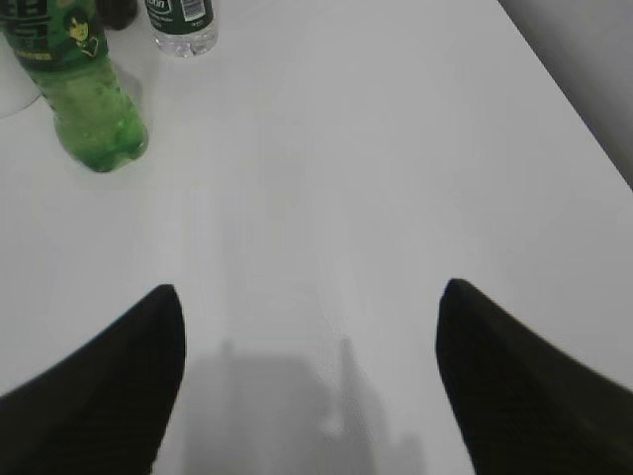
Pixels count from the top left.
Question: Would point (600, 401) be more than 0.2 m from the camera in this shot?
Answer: no

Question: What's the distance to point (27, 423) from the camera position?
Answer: 6.7 cm

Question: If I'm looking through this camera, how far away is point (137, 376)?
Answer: 9.3 cm

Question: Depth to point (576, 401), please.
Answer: 7.0 cm

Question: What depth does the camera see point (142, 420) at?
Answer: 9.6 cm

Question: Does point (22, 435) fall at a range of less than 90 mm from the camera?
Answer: yes

